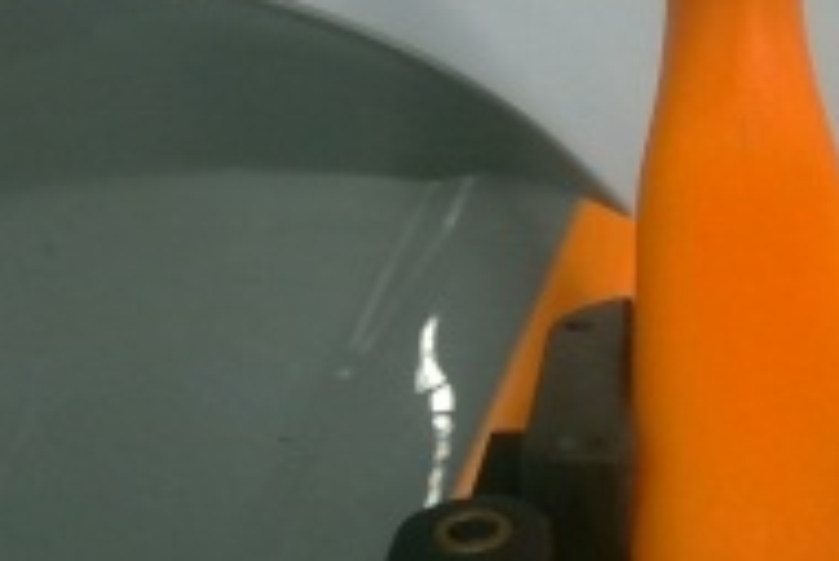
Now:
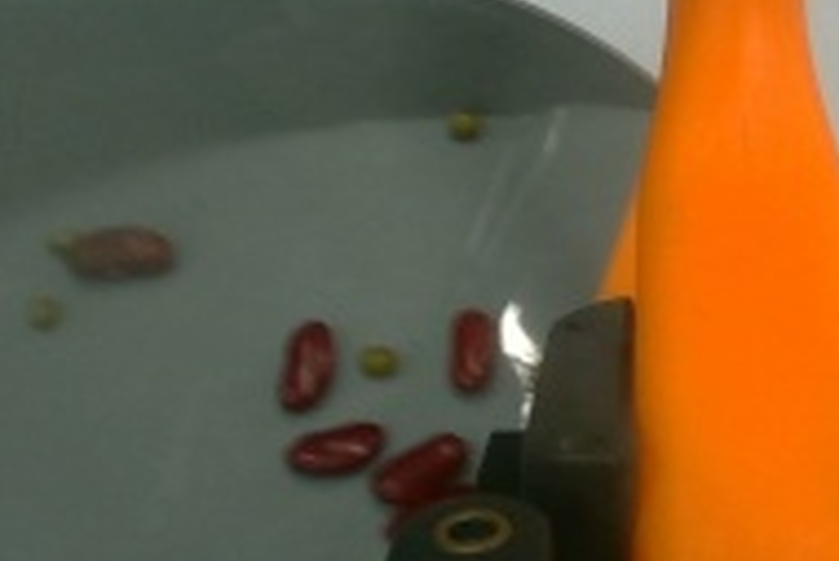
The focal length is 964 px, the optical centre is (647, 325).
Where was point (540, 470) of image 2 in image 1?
on the gripper
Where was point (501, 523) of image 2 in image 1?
on the gripper
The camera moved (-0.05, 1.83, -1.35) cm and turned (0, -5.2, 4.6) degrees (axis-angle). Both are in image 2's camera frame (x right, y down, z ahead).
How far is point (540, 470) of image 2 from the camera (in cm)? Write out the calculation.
In image 1: it moves with the camera, so can't triangulate
Estimated depth ≈ 7.7 cm
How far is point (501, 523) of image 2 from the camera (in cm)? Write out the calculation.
In image 1: it moves with the camera, so can't triangulate
Estimated depth ≈ 7.3 cm
